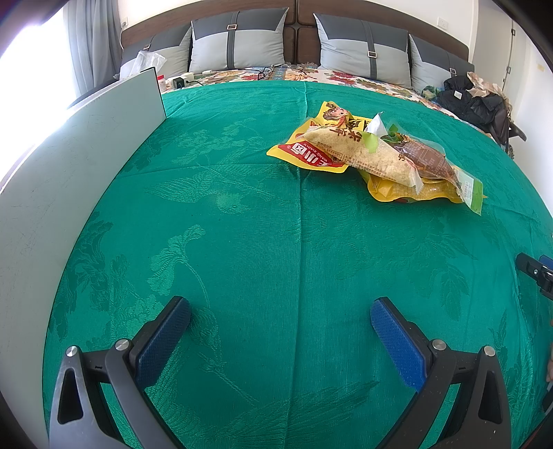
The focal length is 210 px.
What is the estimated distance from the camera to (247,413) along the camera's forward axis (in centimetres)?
7.9

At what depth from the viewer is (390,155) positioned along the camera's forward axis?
0.13 m

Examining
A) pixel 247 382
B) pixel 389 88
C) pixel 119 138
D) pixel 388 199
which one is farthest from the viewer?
pixel 389 88

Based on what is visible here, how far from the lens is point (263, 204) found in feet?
0.52

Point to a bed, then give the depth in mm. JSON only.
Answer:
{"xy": [242, 225], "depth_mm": 148}

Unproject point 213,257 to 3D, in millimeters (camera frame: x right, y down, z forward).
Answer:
(-42, 13, 133)

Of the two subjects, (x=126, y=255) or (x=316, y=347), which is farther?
(x=126, y=255)

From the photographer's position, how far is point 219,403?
8.2 cm

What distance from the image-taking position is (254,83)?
0.38 meters

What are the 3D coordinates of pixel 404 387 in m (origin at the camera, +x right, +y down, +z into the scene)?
(0.071, 0.085, 0.081)

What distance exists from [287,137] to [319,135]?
0.08m

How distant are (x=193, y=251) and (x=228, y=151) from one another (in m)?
0.12

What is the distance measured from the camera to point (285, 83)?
37.9 centimetres

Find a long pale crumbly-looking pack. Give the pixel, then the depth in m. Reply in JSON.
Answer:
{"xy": [366, 155], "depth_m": 0.140}

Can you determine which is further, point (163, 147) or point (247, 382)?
point (163, 147)

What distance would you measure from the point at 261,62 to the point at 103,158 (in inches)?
42.73

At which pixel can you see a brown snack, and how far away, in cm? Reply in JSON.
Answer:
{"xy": [429, 161], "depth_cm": 14.9}

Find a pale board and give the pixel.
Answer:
(69, 166)

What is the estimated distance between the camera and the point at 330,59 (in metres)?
0.82

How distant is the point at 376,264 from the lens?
0.420ft
